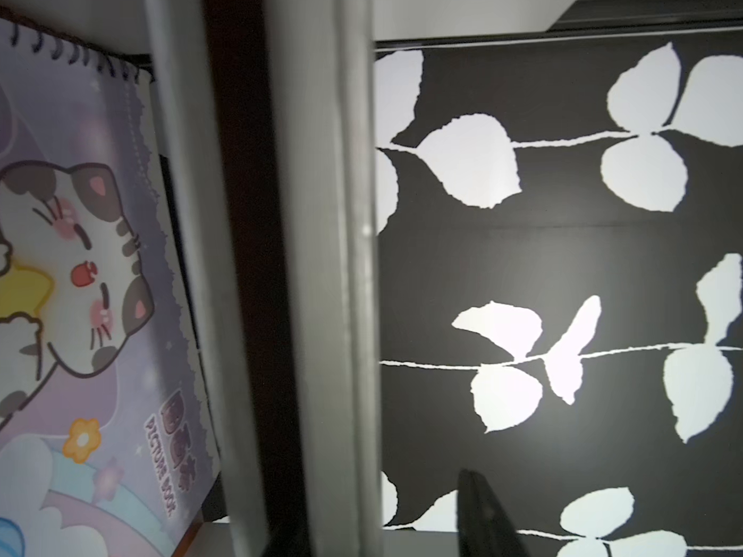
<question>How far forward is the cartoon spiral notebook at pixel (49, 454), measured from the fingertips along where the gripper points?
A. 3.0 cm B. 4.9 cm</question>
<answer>B</answer>
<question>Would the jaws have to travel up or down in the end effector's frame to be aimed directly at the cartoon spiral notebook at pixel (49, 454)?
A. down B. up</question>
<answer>A</answer>
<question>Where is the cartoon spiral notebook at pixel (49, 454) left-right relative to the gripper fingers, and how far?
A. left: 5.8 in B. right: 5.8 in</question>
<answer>A</answer>
